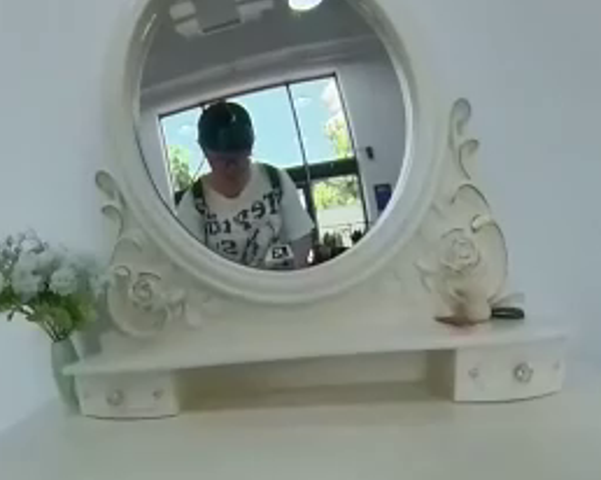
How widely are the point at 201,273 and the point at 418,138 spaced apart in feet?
1.297

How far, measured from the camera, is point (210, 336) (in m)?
0.536

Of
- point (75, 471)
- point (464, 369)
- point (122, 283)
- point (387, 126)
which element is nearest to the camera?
point (75, 471)

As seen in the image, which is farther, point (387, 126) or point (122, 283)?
point (387, 126)

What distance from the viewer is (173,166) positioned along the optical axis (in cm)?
58.1

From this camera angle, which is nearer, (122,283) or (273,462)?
(273,462)

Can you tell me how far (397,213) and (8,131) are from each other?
2.400 feet

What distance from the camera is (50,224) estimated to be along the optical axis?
1.805ft

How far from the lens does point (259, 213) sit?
588mm

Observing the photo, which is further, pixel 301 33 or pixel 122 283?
pixel 301 33

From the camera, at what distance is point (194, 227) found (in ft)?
1.864

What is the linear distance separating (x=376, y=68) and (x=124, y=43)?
415mm

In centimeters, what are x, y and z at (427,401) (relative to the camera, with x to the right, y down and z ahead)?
(18.9, 20.9, 48.7)

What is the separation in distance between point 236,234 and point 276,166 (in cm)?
12.7

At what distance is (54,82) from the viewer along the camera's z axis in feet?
1.865

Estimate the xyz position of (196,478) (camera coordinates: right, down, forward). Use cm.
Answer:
(-9.0, 24.6, 30.5)

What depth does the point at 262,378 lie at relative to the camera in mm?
550

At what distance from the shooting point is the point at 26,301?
0.423 metres

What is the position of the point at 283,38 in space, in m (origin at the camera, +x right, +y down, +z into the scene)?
(-0.008, -0.345, 0.623)

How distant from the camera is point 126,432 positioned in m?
0.392

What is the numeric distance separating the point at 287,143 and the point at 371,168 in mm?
135

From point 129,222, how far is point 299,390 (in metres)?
0.393

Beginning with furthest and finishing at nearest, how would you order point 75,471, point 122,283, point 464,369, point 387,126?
point 387,126 → point 122,283 → point 464,369 → point 75,471
